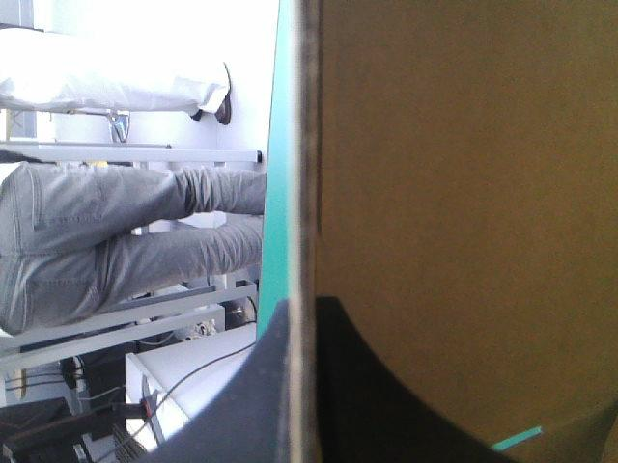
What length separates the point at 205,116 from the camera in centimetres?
212.8

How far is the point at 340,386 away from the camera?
0.256ft

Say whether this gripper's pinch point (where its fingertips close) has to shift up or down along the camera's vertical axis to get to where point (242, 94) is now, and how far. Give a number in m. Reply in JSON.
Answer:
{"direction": "up", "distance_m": 0.482}

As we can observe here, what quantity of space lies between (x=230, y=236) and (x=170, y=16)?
125.9cm

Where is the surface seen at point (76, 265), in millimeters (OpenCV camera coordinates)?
(-666, 169, 1403)

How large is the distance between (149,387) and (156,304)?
34.5 centimetres

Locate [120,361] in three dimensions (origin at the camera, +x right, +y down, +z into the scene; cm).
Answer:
(-72.1, 60.0, 187.6)

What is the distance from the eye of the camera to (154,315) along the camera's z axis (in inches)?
68.34

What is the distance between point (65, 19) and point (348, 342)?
420.1cm

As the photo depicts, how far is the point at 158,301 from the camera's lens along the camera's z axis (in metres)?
1.742

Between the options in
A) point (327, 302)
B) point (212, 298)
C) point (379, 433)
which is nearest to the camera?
point (379, 433)

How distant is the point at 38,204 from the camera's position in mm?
1319

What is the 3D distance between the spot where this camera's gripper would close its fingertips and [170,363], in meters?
1.578

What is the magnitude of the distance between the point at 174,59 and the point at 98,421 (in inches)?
52.58

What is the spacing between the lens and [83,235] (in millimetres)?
1398

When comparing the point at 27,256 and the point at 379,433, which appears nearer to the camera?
the point at 379,433

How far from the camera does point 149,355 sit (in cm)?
159.8

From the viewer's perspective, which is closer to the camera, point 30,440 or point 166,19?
point 30,440

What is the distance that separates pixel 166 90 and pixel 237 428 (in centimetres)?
199.6

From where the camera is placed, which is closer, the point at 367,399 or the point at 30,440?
the point at 367,399

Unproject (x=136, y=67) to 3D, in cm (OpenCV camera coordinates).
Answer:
(-65.6, -54.9, 187.1)

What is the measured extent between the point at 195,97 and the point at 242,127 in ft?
0.813

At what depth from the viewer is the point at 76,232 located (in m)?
1.381

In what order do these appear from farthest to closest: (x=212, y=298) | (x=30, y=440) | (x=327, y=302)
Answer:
1. (x=212, y=298)
2. (x=30, y=440)
3. (x=327, y=302)

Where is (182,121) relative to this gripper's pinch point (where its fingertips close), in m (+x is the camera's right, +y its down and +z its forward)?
(-0.591, -0.451, 2.186)

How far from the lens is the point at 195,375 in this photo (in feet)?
4.916

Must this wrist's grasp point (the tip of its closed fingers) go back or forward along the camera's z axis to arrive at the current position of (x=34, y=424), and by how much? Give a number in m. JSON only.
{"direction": "forward", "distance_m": 1.162}
